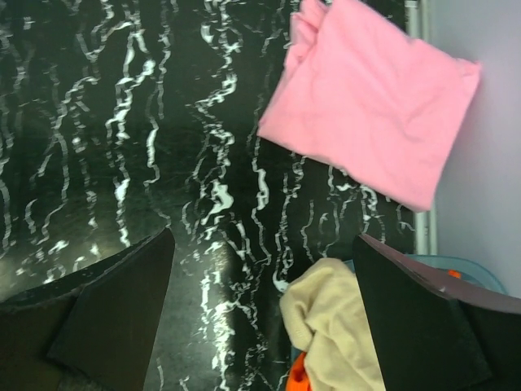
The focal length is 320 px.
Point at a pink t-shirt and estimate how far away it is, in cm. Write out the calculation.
Location: (371, 122)
Endpoints: (285, 57), (455, 138)
Span in pixels = sqrt((455 - 285)^2 + (138 - 57)^2) = 188 px
Physical span ≈ 23.8 cm
Distance = focal length * physical span / span in pixels = 320 * 23.8 / 188 = 40.5 cm
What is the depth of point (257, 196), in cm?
41.5
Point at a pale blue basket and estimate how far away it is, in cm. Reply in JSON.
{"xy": [472, 267], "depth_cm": 34.7}
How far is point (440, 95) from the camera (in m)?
0.395
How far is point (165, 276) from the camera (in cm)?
13.9
